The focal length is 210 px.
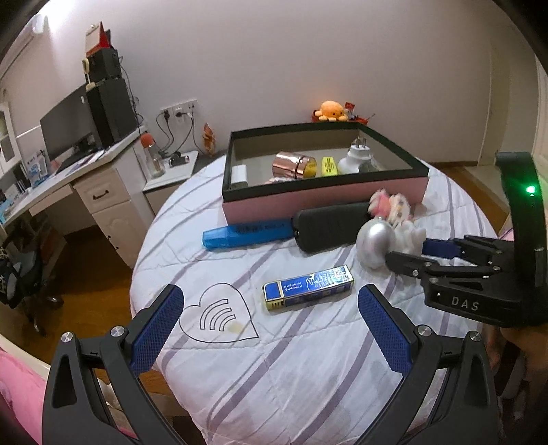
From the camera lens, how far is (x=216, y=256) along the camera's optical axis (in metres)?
0.222

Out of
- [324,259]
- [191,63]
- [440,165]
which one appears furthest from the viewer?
[440,165]

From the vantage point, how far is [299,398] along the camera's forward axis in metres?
0.110

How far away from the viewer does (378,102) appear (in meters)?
1.262

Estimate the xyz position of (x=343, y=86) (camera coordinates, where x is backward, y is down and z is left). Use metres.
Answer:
(-1.163, -0.963, -0.514)

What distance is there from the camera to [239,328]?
15.8 centimetres

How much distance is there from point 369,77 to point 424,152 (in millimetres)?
1029

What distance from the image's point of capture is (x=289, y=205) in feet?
0.767

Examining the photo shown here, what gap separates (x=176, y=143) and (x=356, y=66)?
134.8 cm

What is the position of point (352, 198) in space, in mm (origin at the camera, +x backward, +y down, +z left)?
(-236, -33, -99)

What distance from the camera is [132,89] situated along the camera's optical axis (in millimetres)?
910

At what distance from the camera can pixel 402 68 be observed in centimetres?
106.8

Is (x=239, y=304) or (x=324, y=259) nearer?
(x=239, y=304)

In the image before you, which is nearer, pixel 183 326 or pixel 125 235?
pixel 183 326

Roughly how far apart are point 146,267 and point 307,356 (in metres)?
0.199

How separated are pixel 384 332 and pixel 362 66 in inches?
64.98

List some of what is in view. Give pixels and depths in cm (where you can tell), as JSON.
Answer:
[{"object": "blue case", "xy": [247, 232], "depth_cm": 23.0}, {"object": "silver ball", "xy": [375, 243], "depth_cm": 17.2}, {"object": "black case", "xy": [329, 226], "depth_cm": 21.2}, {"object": "monitor", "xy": [68, 127]}]

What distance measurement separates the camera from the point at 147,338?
0.066 m
